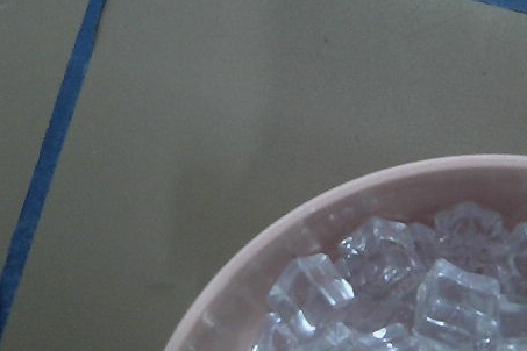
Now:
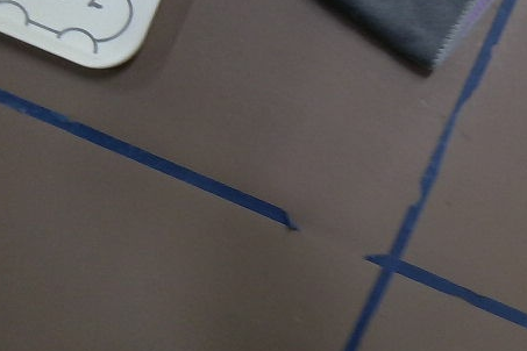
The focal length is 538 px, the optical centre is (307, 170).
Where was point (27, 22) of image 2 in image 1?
out of view
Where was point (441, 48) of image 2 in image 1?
out of view
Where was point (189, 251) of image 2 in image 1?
out of view
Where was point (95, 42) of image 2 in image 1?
out of view
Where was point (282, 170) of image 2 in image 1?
out of view
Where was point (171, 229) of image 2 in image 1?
out of view
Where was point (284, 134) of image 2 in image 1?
out of view
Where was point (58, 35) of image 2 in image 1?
out of view
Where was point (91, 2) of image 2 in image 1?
out of view
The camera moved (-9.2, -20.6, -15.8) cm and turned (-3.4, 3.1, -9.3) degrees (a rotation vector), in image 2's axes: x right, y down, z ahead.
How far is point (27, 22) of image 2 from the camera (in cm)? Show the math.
Same point in image 1: out of view, so can't triangulate
Depth: about 39.9 cm
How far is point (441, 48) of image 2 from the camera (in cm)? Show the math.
Same point in image 1: out of view, so can't triangulate
Depth: about 39.6 cm
